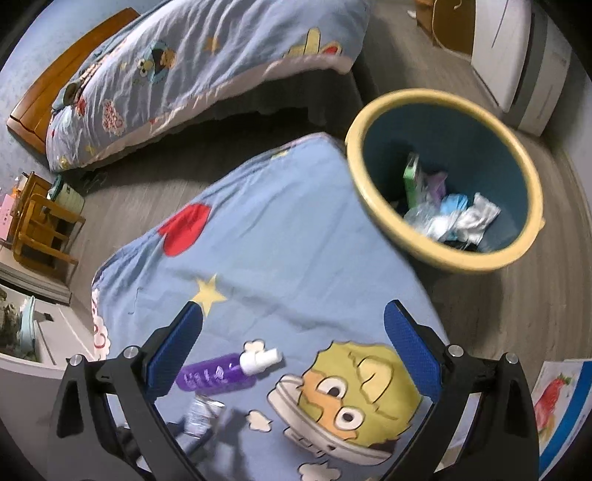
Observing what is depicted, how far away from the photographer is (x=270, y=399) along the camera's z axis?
191mm

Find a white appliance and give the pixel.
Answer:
(518, 63)

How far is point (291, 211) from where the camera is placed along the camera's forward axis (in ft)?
0.837

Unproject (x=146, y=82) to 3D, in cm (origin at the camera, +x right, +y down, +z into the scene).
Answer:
(-39.0, -42.5, 39.5)

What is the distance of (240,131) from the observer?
69.7 cm

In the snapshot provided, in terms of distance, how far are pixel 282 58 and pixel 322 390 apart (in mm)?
401

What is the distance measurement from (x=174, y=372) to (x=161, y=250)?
0.258m

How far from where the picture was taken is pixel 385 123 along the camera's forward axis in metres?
0.264

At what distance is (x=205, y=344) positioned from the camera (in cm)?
23.3

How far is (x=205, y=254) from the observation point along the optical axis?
0.272 m

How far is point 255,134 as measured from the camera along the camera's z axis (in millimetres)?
669

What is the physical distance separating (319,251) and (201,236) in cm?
15.7

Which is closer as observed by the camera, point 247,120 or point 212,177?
point 212,177

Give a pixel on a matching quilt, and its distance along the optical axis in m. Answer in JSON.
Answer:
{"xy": [207, 66], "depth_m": 0.335}

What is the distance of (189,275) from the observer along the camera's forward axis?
0.268 m

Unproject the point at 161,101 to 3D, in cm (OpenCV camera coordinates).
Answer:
(-34.4, -36.8, 43.6)

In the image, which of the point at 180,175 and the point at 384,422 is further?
the point at 180,175

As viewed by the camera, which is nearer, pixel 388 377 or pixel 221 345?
pixel 388 377

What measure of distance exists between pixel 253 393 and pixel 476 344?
436 millimetres
